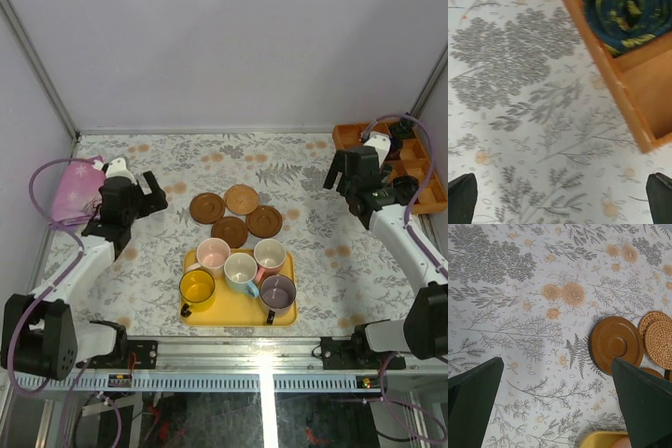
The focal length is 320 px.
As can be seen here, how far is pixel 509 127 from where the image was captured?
1.115 ft

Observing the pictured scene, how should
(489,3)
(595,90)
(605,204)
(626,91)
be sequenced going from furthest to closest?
(489,3) > (595,90) > (605,204) > (626,91)

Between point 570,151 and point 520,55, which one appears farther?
point 520,55

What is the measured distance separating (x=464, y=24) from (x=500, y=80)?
0.258 feet

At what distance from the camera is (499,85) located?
0.351 meters

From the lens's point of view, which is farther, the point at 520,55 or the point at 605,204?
the point at 520,55

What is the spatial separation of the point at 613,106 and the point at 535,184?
0.115 m

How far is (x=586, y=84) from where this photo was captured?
1.132ft

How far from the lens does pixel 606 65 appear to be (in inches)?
11.97

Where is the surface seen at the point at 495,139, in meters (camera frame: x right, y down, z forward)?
(-0.067, 0.029, 0.338)

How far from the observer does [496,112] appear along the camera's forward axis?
34.5cm

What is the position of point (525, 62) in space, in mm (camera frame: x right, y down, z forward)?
(-37, -54, 355)

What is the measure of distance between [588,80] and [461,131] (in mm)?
146

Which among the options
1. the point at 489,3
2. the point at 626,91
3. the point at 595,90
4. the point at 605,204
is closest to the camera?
the point at 626,91

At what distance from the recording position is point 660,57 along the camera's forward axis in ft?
1.120

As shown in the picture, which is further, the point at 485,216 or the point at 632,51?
the point at 485,216

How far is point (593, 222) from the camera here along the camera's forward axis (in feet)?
1.025

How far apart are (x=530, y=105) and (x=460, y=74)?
85mm

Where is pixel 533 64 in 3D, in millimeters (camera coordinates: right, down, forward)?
(-28, -51, 354)

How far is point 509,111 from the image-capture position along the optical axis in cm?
34.4

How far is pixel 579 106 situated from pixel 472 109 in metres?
0.115

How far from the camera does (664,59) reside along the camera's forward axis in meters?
0.341

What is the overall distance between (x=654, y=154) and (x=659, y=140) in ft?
0.163
